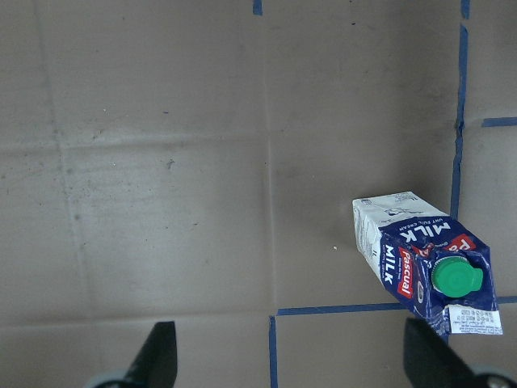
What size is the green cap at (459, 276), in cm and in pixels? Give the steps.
True size ≈ 3.8 cm
Edges: (431, 276), (482, 276)
Size in pixels = 482 - 431 = 51 px
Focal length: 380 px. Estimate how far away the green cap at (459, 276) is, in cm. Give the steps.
Depth = focal length · true size / size in pixels = 380 · 3.8 / 51 = 28.3 cm
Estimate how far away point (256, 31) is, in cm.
42.3
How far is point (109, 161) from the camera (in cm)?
45.4
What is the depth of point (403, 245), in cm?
32.7
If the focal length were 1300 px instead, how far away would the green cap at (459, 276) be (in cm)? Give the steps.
Depth = focal length · true size / size in pixels = 1300 · 3.8 / 51 = 96.9 cm
